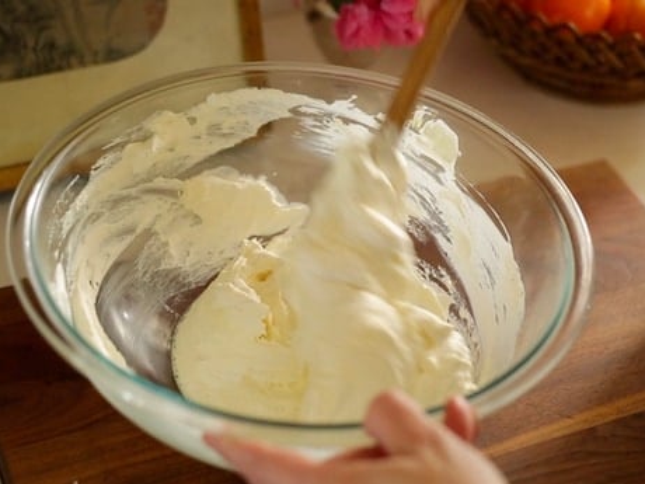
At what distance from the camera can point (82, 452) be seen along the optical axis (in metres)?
0.77

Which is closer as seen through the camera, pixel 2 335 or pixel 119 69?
pixel 2 335

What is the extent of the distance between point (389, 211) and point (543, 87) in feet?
1.70

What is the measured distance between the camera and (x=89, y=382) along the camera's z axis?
2.68 feet

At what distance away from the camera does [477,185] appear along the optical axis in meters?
0.85

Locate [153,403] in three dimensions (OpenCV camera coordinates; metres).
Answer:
(-0.10, 0.09, 0.62)

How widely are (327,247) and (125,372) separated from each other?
18 cm

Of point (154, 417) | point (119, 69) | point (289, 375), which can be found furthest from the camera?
point (119, 69)

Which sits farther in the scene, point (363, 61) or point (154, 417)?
point (363, 61)

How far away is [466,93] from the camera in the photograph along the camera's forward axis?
119 cm

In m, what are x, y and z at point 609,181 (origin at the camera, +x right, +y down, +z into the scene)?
(0.28, -0.06, 1.05)

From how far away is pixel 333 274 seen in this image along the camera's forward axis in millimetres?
739

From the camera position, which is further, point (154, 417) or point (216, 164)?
point (216, 164)

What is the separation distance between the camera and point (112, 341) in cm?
77

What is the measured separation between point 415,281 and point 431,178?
113mm

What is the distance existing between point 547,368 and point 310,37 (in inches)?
25.8

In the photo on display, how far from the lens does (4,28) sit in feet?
3.07

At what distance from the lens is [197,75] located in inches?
33.2

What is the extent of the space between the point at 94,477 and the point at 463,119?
39 cm

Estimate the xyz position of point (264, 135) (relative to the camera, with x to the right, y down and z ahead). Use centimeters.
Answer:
(-5, -9, 89)

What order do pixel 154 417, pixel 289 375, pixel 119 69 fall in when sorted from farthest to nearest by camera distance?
pixel 119 69
pixel 289 375
pixel 154 417

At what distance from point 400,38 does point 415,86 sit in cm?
34

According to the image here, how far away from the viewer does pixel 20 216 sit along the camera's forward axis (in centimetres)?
72
